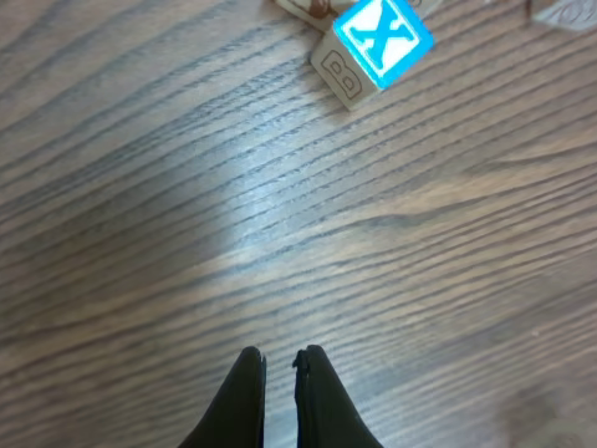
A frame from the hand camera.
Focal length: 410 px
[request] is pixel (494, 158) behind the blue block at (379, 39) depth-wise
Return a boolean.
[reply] True
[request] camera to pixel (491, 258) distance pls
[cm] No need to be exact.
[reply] Roughly 19 centimetres from the viewpoint.
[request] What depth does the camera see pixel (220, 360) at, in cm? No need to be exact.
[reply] 16 centimetres, roughly.
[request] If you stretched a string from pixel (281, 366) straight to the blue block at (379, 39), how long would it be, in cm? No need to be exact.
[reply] About 13 centimetres, straight-line.
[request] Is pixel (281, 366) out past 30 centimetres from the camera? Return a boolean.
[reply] False
